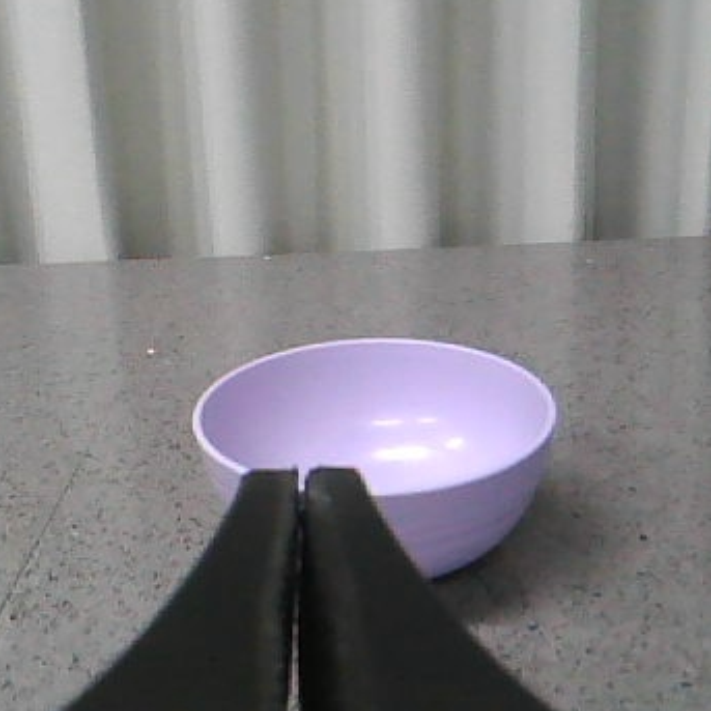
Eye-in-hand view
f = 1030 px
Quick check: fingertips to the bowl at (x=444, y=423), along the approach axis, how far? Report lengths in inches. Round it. Estimated 11 in.
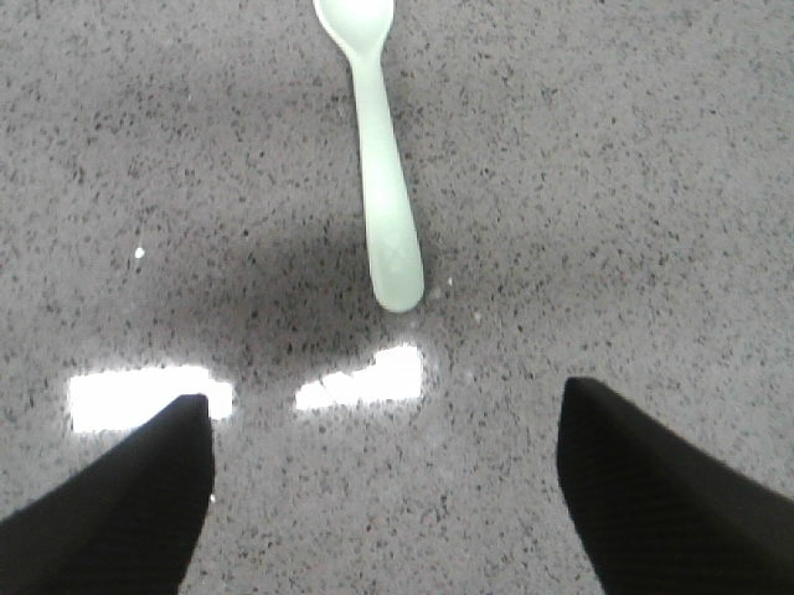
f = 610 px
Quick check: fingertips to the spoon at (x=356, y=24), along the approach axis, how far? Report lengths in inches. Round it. Estimated 6 in.
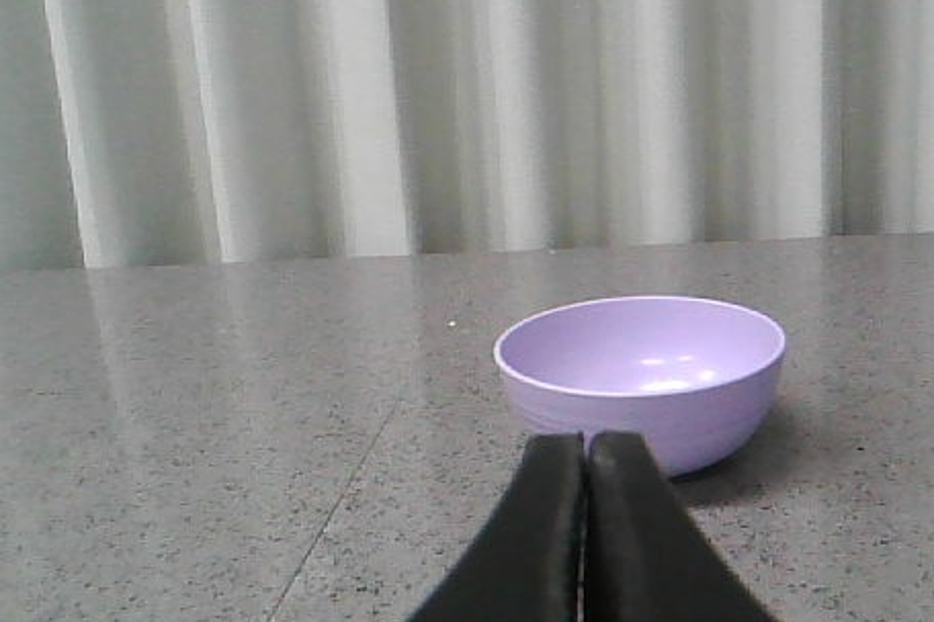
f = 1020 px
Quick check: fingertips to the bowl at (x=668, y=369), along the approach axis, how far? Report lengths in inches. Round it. Estimated 14 in.
